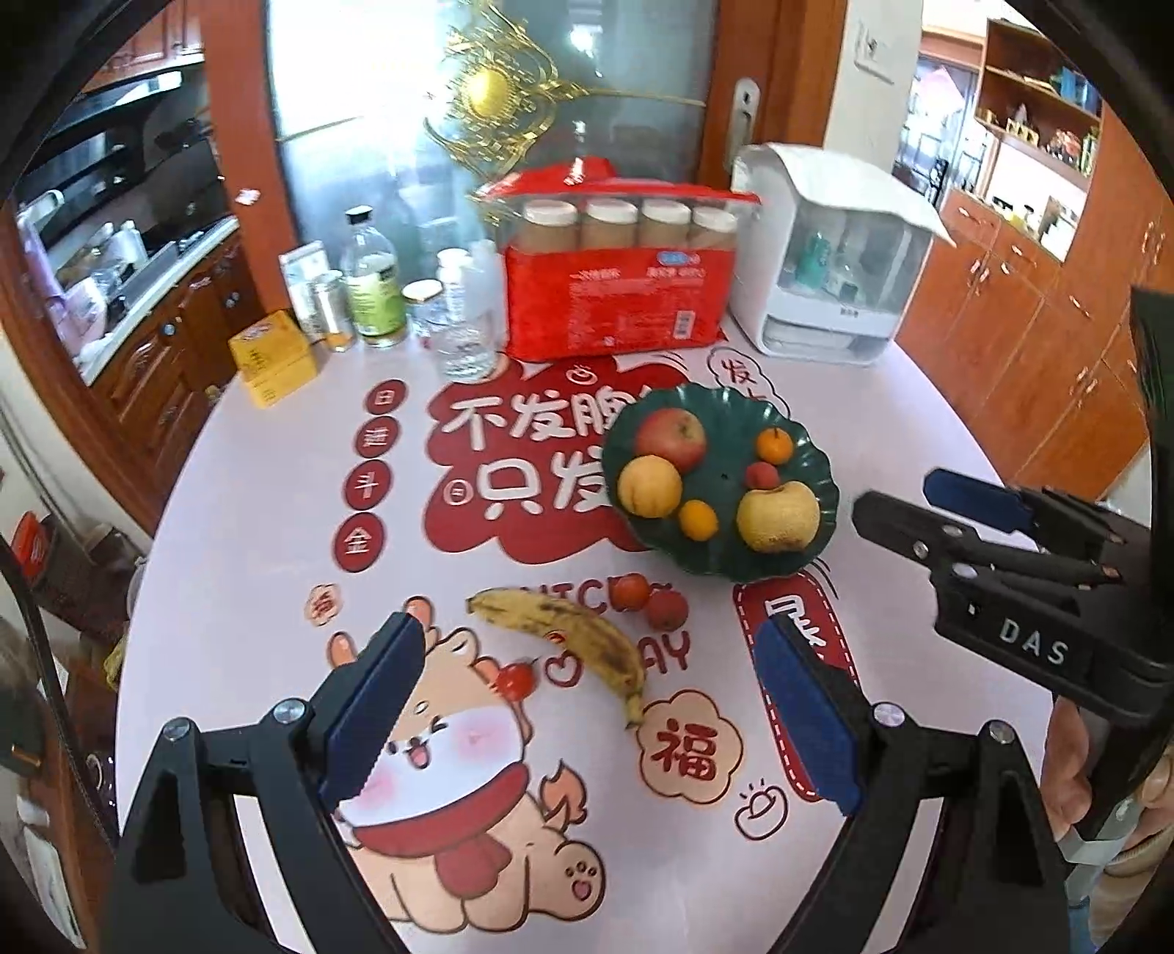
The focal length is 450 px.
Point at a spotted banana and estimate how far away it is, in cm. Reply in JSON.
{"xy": [570, 632], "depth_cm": 30.9}
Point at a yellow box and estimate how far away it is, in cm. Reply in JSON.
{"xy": [271, 357], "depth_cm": 47.7}
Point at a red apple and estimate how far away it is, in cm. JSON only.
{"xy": [670, 438], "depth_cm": 39.2}
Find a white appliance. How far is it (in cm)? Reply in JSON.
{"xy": [829, 287], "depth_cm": 48.5}
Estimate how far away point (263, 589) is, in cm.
33.9
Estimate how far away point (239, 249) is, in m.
1.254
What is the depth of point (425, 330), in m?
0.551
